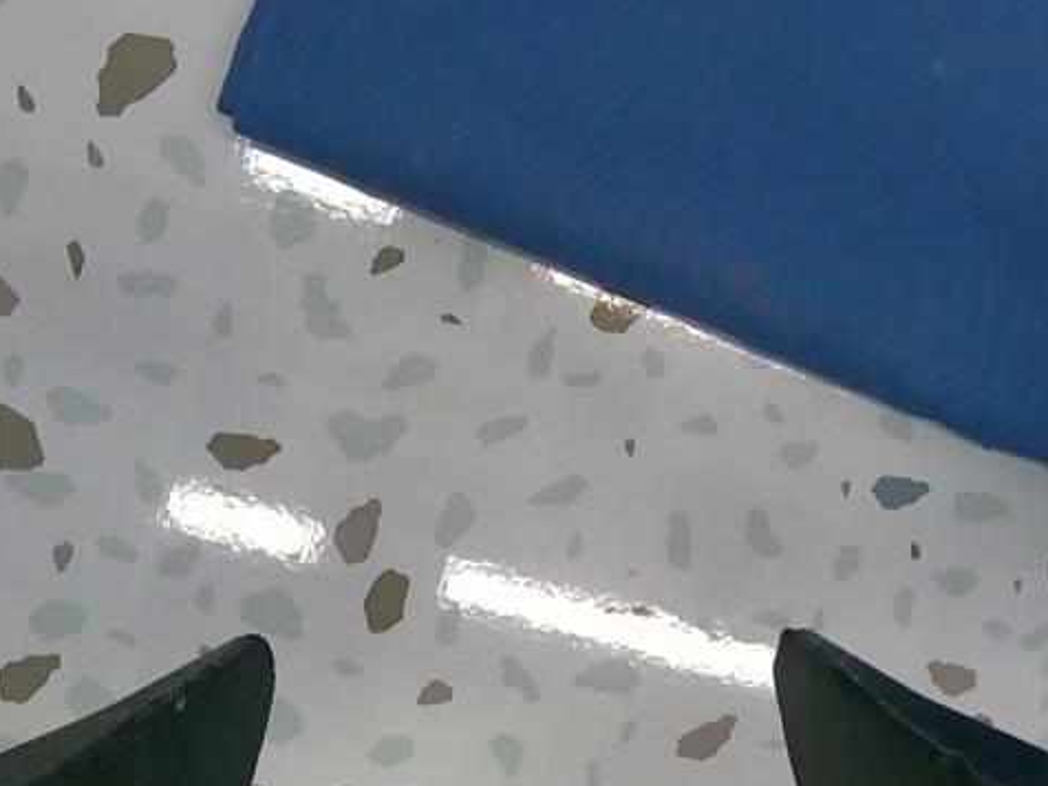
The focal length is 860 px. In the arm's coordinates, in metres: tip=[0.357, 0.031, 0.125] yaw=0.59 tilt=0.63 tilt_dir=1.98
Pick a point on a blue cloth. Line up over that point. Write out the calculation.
Blue cloth: at (963, 188)
Where the gripper would land: (488, 498)
Offset right in the image: about 0.142 m
Offset up in the image: about 0.093 m
Image right, in the arm's axes = (cos(yaw), sin(yaw)) = (cos(0.59), sin(0.59)) = (0.831, 0.556)
Image up, in the arm's axes = (-sin(yaw), cos(yaw)) = (-0.556, 0.831)
Move = offset right * image right + offset up * image up = 0.142 * (0.831, 0.556) + 0.093 * (-0.556, 0.831) = (0.066, 0.156) m
Goal = tip + move = (0.357, 0.031) + (0.066, 0.156) = (0.423, 0.187) m
Length of the move = sqrt(0.066^2 + 0.156^2) = 0.169 m
Already lined up (within 0.02 m)? 0.169 >= 0.02, so no
